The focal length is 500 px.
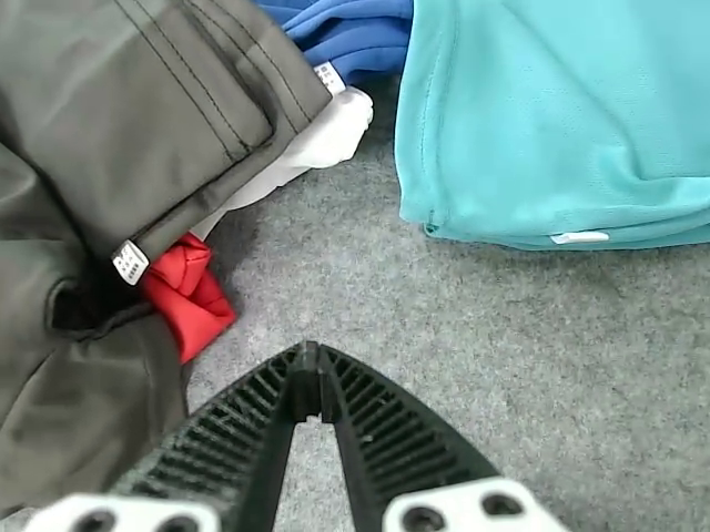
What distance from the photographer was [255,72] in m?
0.186

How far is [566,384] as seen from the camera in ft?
0.691

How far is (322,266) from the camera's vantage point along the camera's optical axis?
9.06 inches

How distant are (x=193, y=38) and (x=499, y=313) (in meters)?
0.163

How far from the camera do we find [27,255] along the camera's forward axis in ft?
0.532

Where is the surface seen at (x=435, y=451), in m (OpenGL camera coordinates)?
(0.016, -0.033, -0.088)

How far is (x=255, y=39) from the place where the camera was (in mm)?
187

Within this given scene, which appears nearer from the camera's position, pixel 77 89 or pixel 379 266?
pixel 77 89

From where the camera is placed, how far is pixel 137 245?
18.9 centimetres

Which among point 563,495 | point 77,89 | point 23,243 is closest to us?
point 23,243

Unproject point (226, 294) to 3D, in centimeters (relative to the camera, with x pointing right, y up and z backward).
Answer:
(-5.4, -1.5, -23.6)

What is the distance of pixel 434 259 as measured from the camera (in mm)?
223

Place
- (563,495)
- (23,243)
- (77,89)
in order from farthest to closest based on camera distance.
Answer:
(563,495) > (77,89) > (23,243)

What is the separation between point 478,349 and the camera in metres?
0.217

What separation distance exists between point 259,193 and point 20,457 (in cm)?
13.9

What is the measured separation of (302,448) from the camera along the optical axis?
0.224 meters

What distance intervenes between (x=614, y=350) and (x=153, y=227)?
0.190 meters

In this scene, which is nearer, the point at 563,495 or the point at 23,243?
the point at 23,243

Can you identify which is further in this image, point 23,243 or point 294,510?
point 294,510

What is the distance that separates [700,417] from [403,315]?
0.410 feet

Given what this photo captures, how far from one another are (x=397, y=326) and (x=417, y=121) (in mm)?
91

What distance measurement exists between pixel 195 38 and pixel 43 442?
0.161 m

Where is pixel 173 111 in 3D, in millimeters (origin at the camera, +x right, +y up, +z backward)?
(-61, 54, -183)
